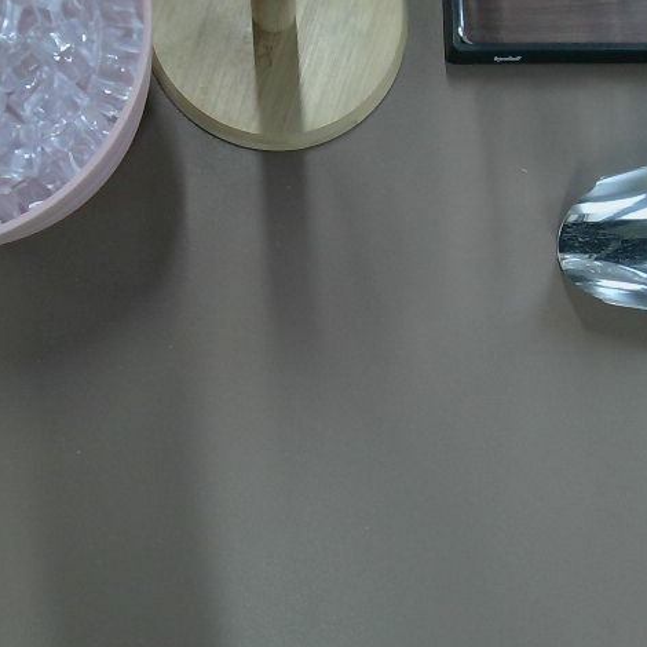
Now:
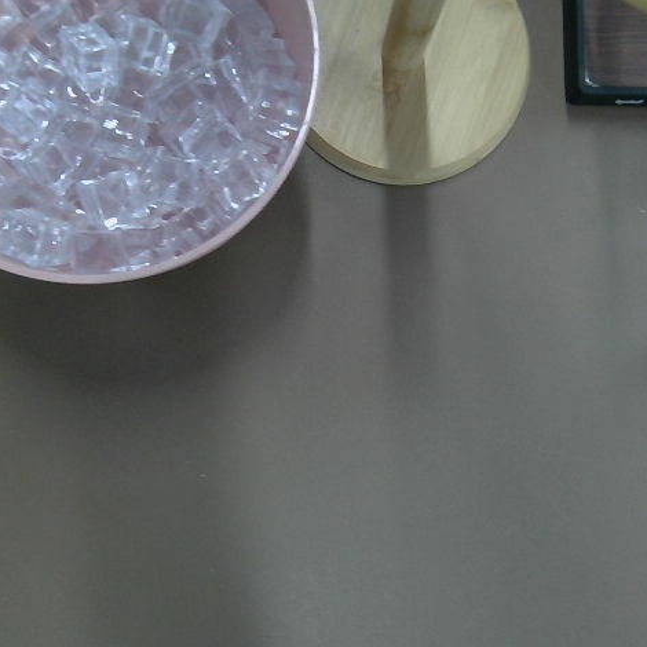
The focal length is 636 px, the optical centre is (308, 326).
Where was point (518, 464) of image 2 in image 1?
[401, 429]
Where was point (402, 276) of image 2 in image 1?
[280, 243]
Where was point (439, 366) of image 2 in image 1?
[320, 334]
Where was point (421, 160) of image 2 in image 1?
[295, 124]
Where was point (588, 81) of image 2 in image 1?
[465, 39]
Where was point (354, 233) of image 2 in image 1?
[230, 200]
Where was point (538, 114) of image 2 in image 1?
[417, 75]
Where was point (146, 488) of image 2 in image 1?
[23, 464]
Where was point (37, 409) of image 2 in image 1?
out of view
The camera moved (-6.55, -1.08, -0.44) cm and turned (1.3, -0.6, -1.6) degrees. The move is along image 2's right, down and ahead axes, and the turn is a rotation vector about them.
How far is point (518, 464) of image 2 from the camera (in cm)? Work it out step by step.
Same point in image 1: (401, 429)
Lens distortion: small
Without the rotation = (401, 429) rotated by (-1.3, 0.6, 1.6) degrees = (405, 447)
Disparity in x = 405 − 518 = -113 px
Pixels from centre = 405 − 308 = 97 px
Depth = (focal length × move right − pixels from centre × move ahead) ÷ disparity = (636 × (-6.55) − 97 × (-0.44)) ÷ (-113) = (-4165.8 − (-42.68)) ÷ (-113) = -4123.12 ÷ (-113) = 36.5 cm
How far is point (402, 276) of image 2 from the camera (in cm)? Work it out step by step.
Same point in image 1: (280, 243)
Lens distortion: small
Without the rotation = (280, 243) rotated by (-1.3, 0.6, 1.6) degrees = (289, 257)
Disparity in x = 289 − 402 = -113 px
Pixels from centre = 289 − 308 = -19 px
Depth = (focal length × move right − pixels from centre × move ahead) ÷ disparity = (636 × (-6.55) − (-19) × (-0.44)) ÷ (-113) = (-4165.8 − 8.36) ÷ (-113) = -4174.16 ÷ (-113) = 36.9 cm
